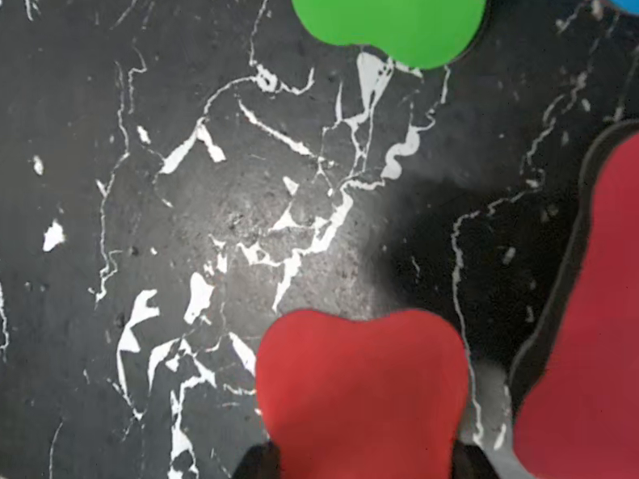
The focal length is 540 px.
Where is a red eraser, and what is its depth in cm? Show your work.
Position in the image: (360, 386)
Opposite edges: (280, 475), (450, 475)
Size in the image = 450 - 280 = 170 px
Physical size ≈ 2.6 cm
Distance from the camera = focal length * physical size / size in the image = 540 * 2.6 / 170 = 8.3 cm
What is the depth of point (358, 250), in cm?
13.8
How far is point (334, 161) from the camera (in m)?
0.136
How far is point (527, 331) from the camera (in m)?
0.131
